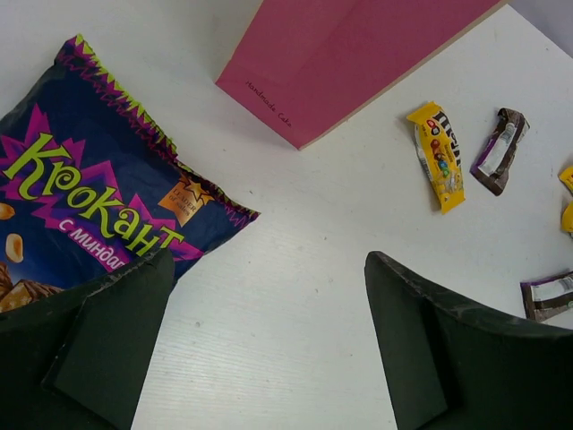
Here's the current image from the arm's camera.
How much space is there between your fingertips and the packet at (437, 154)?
About 36.1 cm.

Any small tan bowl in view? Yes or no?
No.

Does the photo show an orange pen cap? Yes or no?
No.

